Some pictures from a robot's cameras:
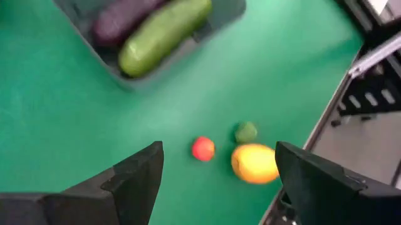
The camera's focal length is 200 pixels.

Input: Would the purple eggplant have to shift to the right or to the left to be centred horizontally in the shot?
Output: Right
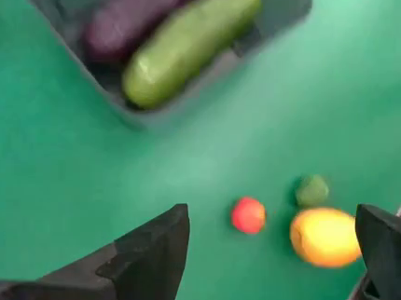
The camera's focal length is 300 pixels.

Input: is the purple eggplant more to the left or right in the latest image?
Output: Left
